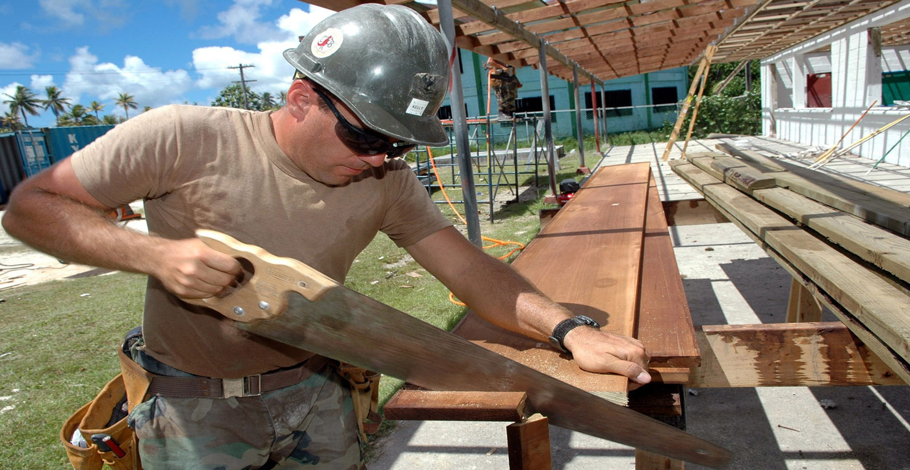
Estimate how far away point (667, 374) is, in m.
1.512
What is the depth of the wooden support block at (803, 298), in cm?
347.7
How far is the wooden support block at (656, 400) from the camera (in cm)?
156.2
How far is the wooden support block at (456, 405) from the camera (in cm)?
123.8
